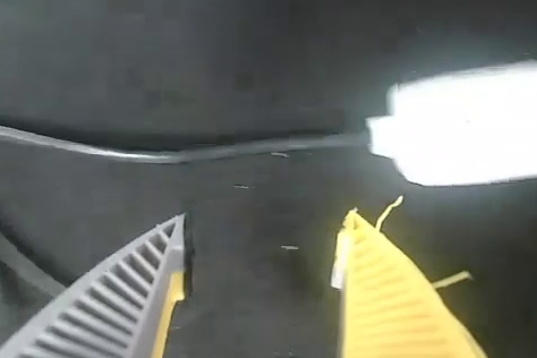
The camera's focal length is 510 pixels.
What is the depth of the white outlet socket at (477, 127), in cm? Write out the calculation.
Physical size ≈ 3.7 cm
Endpoints: (469, 69), (485, 184)
Size in the image = √((485 - 469)² + (184 - 69)²) = 116 px
Distance from the camera = focal length · physical size / size in the image = 510 · 3.7 / 116 = 16.3 cm
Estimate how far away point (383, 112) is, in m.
0.171
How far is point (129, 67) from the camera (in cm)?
16.6
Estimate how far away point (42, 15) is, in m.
0.161
